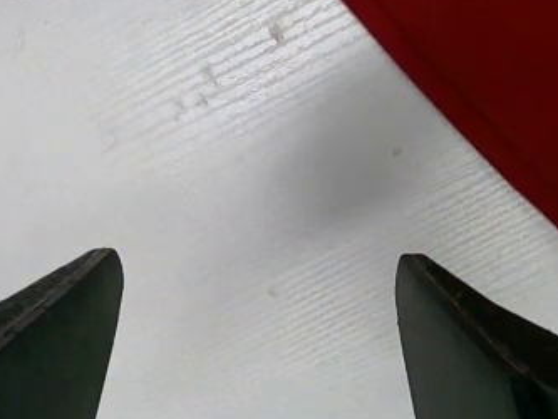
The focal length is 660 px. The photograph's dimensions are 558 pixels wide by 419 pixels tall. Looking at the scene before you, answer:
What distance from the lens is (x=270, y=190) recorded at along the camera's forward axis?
0.256 metres

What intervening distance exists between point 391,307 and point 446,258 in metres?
0.029

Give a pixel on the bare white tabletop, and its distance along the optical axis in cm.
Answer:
(255, 146), 25.3 cm

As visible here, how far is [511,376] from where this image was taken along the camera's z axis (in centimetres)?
8.0

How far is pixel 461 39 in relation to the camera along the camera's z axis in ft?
0.755

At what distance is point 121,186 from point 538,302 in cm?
17.0

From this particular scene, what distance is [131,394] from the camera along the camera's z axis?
28.8cm

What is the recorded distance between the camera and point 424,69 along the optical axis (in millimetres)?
235

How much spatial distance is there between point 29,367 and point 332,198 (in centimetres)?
16.7

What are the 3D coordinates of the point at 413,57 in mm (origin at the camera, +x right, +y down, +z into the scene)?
(49, -55, 235)

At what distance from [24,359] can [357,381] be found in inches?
7.59

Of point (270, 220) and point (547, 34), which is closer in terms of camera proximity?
point (547, 34)

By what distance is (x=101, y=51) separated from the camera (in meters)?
0.253

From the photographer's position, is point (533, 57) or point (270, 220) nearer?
point (533, 57)

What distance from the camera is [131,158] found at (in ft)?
0.858

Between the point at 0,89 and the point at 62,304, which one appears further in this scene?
the point at 0,89

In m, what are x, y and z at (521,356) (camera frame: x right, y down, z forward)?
(0.032, 0.019, 0.087)

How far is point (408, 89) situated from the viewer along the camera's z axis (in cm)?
23.9
